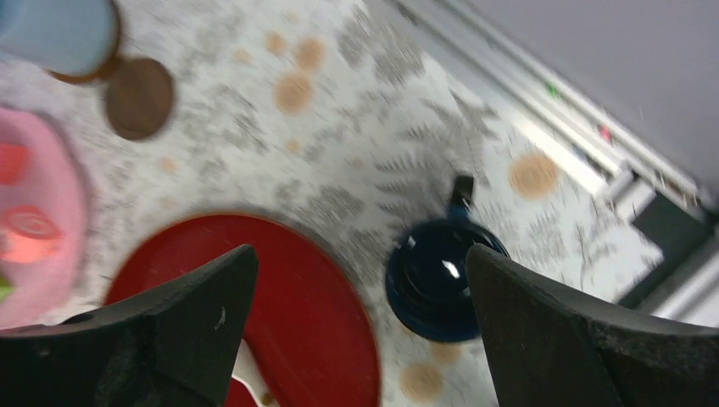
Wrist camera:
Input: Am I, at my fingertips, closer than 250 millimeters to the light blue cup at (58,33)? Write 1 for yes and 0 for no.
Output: 0
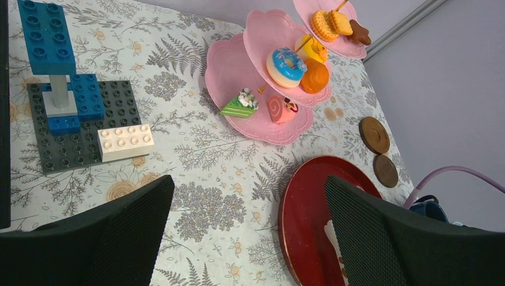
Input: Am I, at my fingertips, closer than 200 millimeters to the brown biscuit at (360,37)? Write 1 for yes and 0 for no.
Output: 0
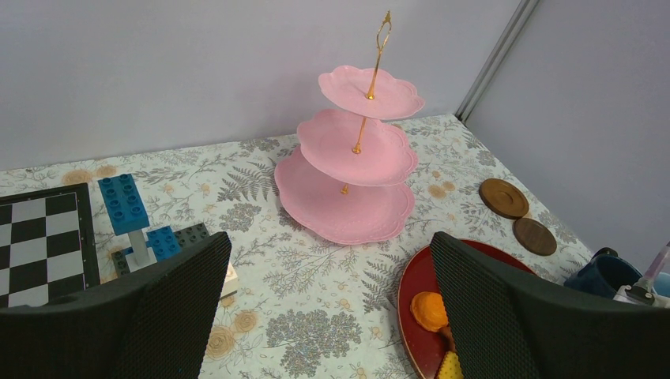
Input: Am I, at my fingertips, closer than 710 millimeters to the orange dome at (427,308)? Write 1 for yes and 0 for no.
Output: 1
